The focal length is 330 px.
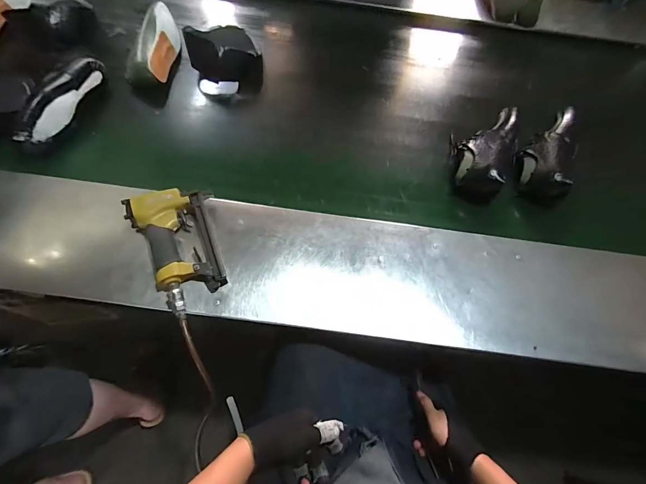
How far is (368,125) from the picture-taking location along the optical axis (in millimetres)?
761

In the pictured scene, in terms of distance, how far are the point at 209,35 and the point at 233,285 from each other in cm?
73.1

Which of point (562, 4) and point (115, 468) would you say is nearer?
point (115, 468)

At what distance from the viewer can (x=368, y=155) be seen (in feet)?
2.330

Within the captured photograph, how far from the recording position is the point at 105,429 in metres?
1.003

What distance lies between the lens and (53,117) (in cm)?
66.6

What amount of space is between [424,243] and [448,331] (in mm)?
161

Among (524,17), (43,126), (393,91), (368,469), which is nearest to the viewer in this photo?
(368,469)

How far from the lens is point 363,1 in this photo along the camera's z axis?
3.961 feet

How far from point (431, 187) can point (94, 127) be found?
2.462 ft

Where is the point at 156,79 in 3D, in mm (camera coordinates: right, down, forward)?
(-389, -381, 773)

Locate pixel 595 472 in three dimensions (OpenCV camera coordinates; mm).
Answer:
(800, 676, 949)

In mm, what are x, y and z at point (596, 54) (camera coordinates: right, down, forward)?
(907, -622, 1069)

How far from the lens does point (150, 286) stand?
0.546 meters

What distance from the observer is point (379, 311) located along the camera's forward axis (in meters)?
0.552

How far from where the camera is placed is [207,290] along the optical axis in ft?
1.794

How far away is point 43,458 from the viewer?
3.004 ft

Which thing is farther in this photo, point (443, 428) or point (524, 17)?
point (524, 17)

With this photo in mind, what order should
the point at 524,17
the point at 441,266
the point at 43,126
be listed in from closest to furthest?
the point at 441,266
the point at 43,126
the point at 524,17

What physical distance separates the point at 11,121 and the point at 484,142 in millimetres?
921

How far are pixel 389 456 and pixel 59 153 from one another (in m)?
0.856

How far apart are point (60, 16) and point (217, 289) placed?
83.2 centimetres
